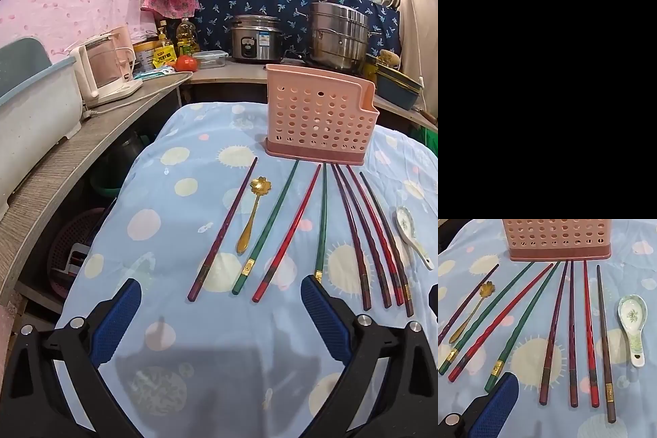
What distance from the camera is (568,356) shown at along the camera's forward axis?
0.235 meters

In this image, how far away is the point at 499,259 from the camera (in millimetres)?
389

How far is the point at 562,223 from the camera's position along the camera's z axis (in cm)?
30.0

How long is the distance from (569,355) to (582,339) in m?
0.026

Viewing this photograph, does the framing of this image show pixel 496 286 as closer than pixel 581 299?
No

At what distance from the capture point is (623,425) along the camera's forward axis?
0.176 meters

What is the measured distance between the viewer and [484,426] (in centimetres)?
8.1

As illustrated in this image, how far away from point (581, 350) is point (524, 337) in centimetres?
7.3

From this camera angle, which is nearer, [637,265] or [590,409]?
[590,409]

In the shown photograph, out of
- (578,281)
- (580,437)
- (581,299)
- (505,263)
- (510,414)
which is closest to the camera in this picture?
(580,437)

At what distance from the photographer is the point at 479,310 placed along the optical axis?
31.0 centimetres

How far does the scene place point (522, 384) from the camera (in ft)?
0.735

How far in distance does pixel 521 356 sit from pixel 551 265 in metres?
0.172

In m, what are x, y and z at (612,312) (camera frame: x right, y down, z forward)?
(0.083, -0.021, 0.263)

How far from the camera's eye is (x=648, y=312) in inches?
9.87

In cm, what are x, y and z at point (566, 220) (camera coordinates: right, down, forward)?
(2.2, -16.6, 29.6)

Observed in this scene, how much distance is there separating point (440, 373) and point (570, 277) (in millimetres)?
236

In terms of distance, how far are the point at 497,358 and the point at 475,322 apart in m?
0.074

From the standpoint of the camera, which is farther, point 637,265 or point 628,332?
point 637,265

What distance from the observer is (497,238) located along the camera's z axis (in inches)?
17.66

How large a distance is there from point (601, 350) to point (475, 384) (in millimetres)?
152

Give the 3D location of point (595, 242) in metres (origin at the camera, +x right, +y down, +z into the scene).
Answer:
(0.074, -0.141, 0.320)

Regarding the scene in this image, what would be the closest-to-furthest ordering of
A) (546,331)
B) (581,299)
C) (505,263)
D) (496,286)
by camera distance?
(546,331)
(581,299)
(496,286)
(505,263)
